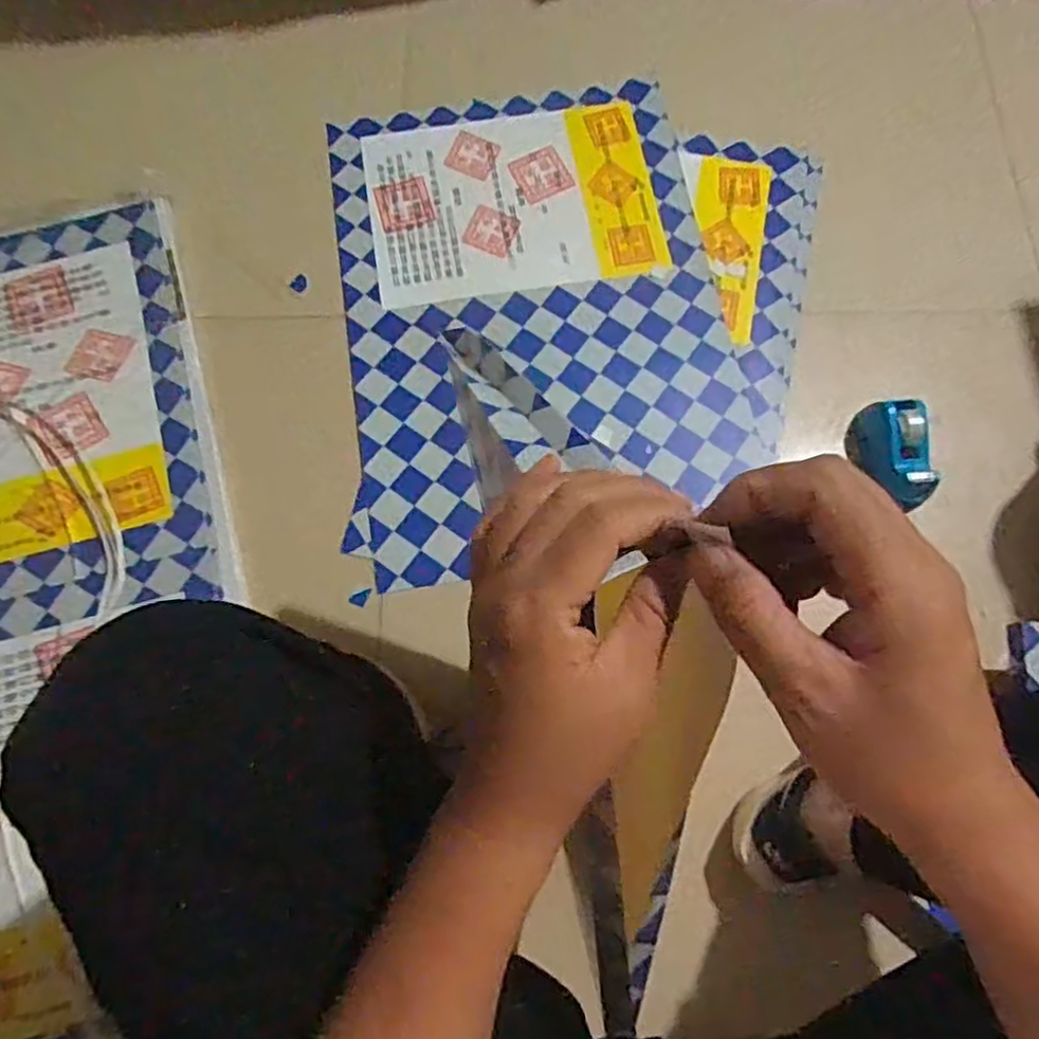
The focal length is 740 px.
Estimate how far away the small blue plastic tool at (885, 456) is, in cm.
79.9
